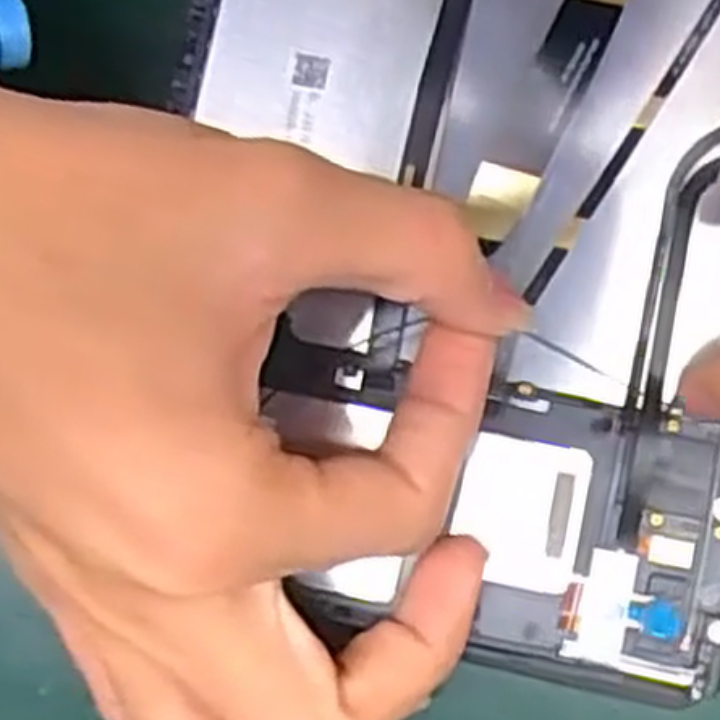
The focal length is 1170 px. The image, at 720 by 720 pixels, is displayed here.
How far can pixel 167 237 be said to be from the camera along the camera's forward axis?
0.214 m

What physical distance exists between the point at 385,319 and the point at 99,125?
3.26 inches

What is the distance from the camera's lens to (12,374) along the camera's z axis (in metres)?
0.211

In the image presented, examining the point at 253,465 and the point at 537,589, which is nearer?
the point at 253,465

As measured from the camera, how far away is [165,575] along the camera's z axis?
21.0 centimetres

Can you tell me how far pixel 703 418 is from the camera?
0.828 ft

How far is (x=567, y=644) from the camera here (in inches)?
10.30

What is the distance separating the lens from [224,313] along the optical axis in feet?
0.708

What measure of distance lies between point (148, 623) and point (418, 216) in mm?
91

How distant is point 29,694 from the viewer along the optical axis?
0.307 meters

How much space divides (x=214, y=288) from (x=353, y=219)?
0.097 feet

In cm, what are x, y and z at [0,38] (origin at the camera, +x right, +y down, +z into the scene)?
(-7.4, -6.8, 25.5)

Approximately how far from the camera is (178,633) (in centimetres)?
22.8

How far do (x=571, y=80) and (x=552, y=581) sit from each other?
115mm

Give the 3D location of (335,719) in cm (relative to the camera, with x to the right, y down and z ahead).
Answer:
(-0.4, 7.0, 23.6)

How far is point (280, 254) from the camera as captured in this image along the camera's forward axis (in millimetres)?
221

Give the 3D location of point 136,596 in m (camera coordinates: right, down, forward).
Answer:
(-0.040, 0.042, 0.222)

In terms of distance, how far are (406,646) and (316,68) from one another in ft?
0.441
